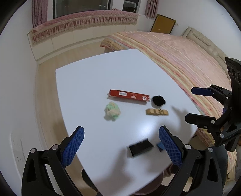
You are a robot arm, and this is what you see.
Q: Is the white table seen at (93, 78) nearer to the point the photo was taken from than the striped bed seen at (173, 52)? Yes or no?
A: Yes.
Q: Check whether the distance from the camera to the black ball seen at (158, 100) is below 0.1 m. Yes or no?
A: No.
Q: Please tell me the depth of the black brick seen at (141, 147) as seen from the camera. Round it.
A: Around 15 cm.
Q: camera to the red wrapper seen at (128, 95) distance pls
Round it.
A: Around 20 cm.
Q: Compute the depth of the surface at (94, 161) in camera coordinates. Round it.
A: Around 14 cm.
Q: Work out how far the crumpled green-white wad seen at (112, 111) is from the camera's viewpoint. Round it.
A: Around 18 cm.
